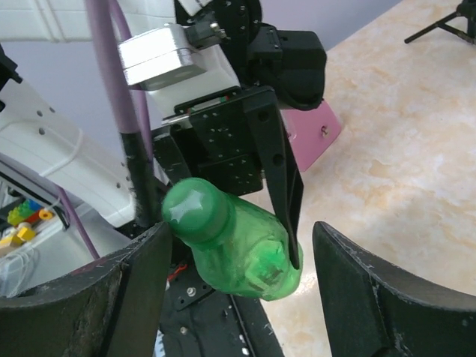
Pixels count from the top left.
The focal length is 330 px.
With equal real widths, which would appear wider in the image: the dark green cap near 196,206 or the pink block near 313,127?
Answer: the dark green cap
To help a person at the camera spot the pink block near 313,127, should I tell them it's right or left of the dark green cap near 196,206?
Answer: right
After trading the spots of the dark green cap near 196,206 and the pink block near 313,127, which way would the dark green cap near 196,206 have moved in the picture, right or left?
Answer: right
